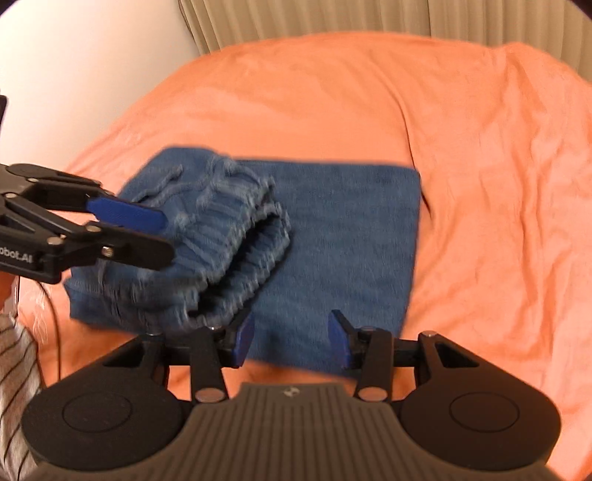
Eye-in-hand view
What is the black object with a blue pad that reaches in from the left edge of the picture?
It is a robotic gripper.
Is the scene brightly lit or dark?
The scene is brightly lit, with soft, even light.
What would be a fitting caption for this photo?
Robot grippers reach toward a partly folded denim garment on a bed.
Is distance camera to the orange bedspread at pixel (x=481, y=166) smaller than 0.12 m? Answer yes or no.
No
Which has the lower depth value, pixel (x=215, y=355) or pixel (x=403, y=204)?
Pixel (x=215, y=355)
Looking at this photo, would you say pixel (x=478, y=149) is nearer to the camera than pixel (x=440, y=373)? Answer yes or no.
No
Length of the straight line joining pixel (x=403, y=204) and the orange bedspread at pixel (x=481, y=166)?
0.132 m
